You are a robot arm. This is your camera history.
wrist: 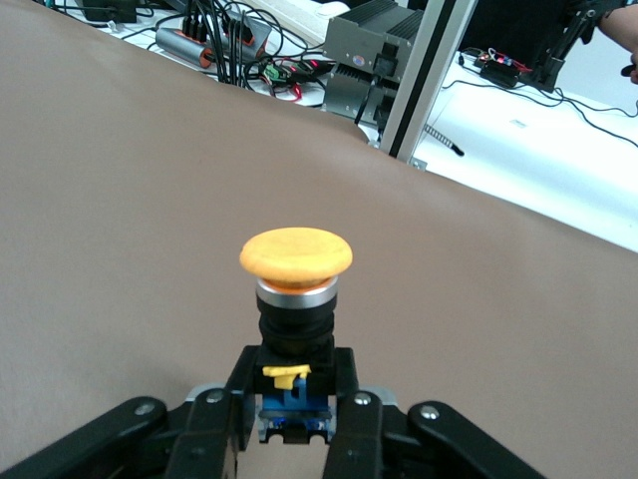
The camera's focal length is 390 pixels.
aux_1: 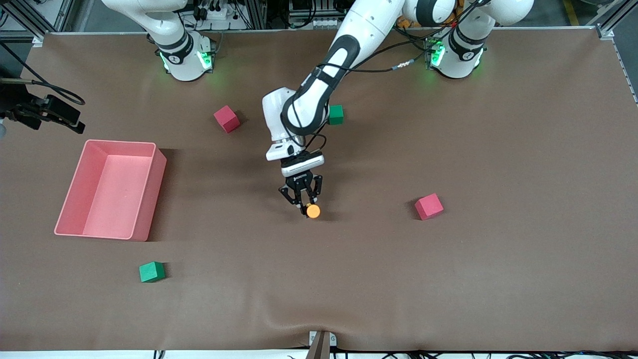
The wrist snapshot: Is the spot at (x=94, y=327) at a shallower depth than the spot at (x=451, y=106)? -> yes
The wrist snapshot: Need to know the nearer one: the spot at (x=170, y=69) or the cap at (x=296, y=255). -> the cap at (x=296, y=255)
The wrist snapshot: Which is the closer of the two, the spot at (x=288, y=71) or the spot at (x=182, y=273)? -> the spot at (x=182, y=273)
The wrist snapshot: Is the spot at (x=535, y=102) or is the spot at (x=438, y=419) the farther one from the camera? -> the spot at (x=535, y=102)
